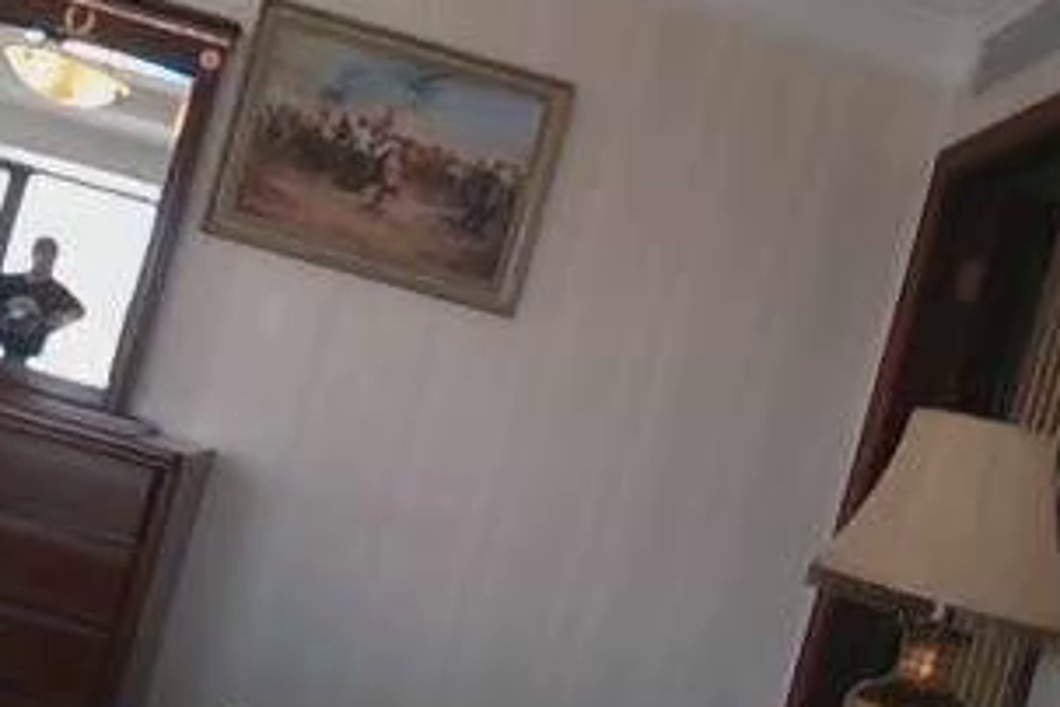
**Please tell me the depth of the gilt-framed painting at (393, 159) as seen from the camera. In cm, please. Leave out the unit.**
344.5

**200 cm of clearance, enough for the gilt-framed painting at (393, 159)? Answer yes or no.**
yes

